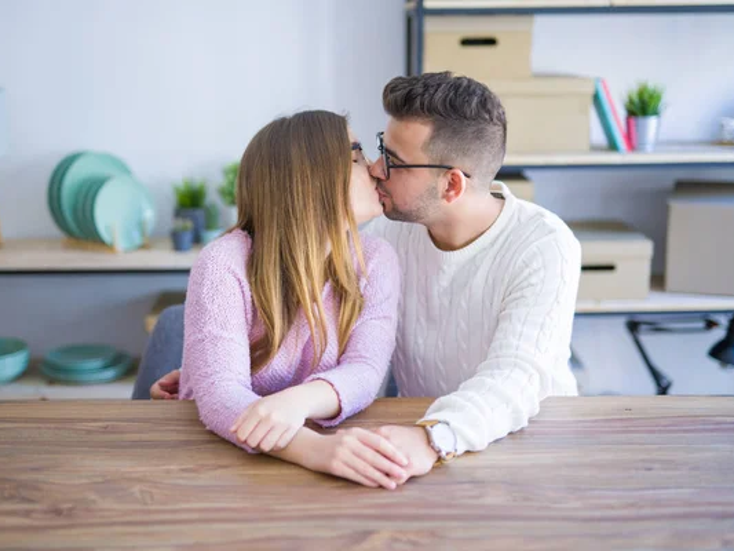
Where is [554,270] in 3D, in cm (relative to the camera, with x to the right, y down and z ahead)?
(34, -1, 164)

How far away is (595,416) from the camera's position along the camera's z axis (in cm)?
136

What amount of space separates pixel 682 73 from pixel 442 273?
5.77ft

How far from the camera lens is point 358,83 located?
315cm

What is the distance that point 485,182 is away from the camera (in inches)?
71.6

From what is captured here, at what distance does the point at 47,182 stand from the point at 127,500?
93.4 inches

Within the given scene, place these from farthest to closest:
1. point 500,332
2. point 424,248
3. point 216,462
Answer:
point 424,248 > point 500,332 > point 216,462

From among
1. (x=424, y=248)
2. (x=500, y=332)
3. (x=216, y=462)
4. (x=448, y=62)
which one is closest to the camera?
(x=216, y=462)

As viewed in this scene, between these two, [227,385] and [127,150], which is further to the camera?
[127,150]

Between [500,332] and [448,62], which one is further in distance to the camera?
[448,62]

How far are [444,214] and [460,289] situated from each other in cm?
16

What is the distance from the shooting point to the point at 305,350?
1570 mm

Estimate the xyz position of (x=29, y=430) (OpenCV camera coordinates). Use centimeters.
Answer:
(-49, 23, 131)

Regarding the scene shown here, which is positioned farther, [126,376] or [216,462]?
[126,376]

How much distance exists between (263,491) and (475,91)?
3.12 ft

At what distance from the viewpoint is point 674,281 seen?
2.99m

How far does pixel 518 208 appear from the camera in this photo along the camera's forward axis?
1820mm

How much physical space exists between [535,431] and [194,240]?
6.68 feet

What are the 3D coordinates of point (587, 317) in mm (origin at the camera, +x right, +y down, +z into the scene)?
(773, 147, 3169)

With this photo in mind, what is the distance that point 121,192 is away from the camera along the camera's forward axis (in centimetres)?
302

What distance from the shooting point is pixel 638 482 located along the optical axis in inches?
45.2

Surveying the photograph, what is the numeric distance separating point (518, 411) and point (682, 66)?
221cm

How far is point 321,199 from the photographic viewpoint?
5.16ft
